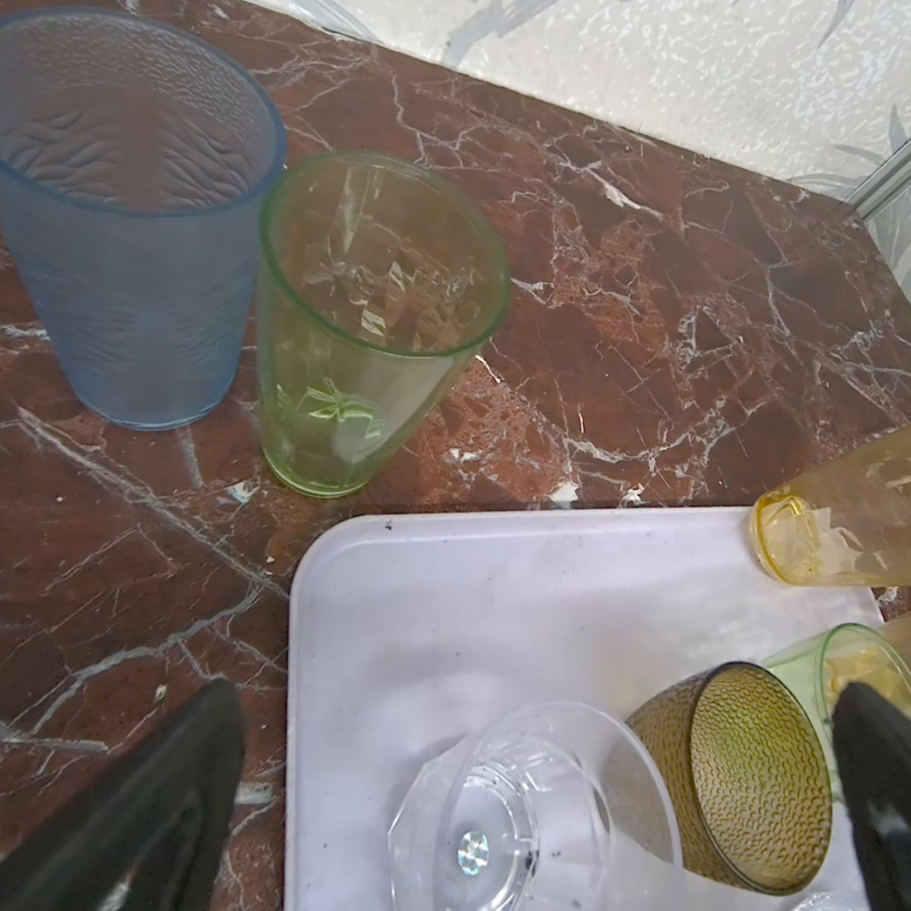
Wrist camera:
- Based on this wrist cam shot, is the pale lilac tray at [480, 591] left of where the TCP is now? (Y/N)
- Y
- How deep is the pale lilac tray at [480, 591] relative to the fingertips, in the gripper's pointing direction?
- I'd say 15.9 centimetres.
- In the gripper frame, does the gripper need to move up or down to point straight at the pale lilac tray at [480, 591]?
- Shift down.
